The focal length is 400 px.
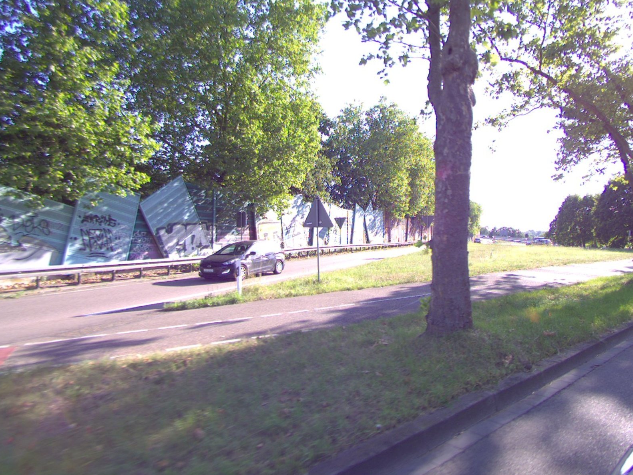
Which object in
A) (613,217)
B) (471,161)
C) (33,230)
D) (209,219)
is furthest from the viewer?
(613,217)

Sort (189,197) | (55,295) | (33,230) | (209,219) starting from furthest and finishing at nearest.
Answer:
1. (209,219)
2. (189,197)
3. (33,230)
4. (55,295)

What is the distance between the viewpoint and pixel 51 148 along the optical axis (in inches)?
544

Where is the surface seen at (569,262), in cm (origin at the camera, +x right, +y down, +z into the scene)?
(1431, 135, 2172)

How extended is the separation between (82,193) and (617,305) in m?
16.0

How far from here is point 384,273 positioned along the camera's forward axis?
1637 centimetres

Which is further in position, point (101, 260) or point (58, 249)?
point (101, 260)

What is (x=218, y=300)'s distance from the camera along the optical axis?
10142mm

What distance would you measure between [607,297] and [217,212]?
18.7 m

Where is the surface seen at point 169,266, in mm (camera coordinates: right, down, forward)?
(-6564, 1256, 18223)

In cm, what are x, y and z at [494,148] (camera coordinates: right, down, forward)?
(744, -358, 1617)

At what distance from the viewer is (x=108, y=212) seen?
54.2 ft

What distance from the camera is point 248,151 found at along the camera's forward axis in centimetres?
2024

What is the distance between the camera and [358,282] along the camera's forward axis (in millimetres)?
13021

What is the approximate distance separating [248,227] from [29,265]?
40.7 feet

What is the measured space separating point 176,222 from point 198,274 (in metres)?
3.71

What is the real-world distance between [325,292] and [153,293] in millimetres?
4989

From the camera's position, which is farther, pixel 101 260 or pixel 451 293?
pixel 101 260

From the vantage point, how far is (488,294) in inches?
423

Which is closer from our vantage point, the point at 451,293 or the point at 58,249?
the point at 451,293

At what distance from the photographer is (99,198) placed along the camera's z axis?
53.0ft

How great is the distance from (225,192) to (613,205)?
266 ft

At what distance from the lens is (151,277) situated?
54.5ft
